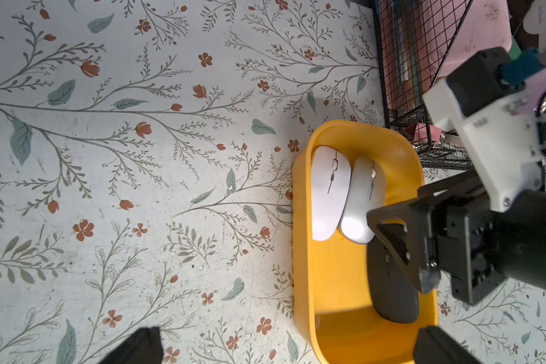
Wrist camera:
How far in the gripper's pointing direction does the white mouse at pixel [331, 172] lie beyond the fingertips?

Roughly 225 millimeters.

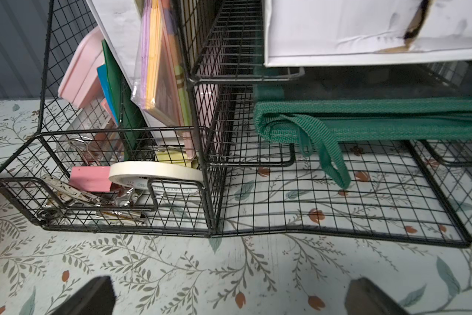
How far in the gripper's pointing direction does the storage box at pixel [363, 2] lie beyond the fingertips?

Roughly 81 millimeters.

